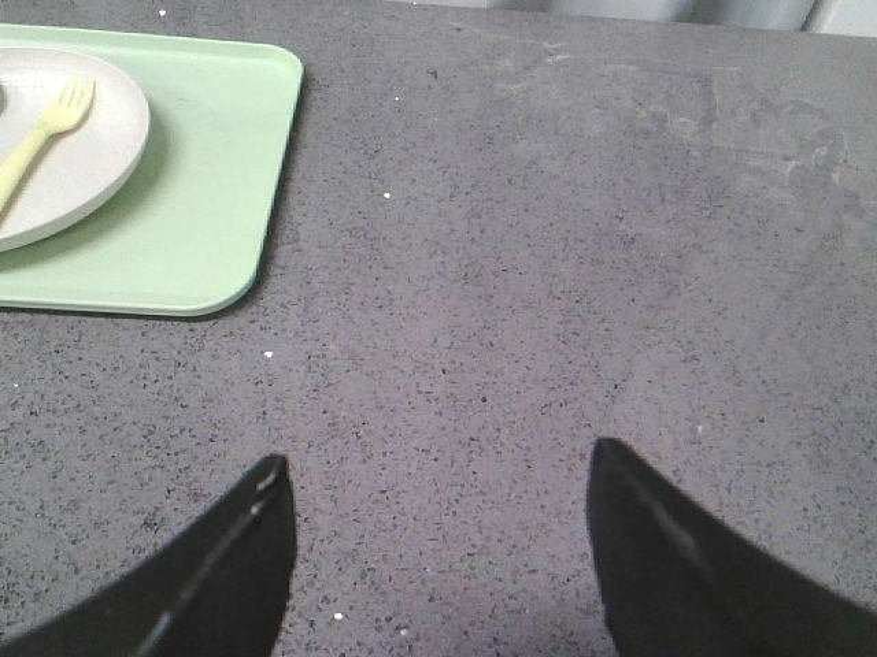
For the next grasp on the tray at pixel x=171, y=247, shift left or shift right? -> left
For the next grasp on the plate at pixel x=89, y=160, shift left or shift right? -> left
Please estimate how far the tray lies ahead of the gripper tips along its pointing axis. Measure in meters. Digits only. -> 0.29
